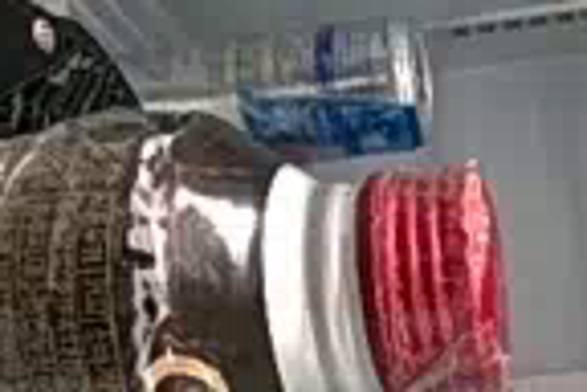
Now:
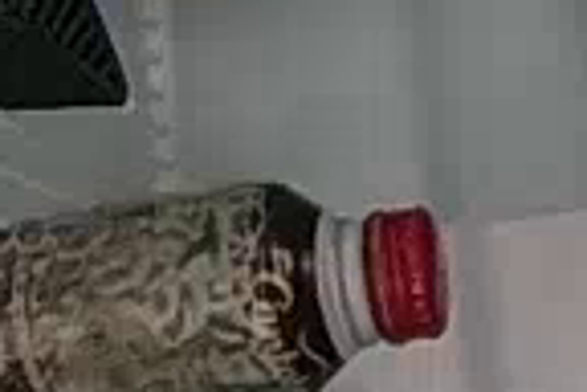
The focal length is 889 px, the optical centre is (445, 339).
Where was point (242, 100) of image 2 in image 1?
hidden
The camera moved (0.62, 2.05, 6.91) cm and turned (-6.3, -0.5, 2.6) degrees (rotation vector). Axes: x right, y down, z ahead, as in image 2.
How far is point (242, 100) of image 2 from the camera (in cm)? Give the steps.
Same point in image 1: hidden, so can't triangulate
Depth by eye ~ 42.2 cm
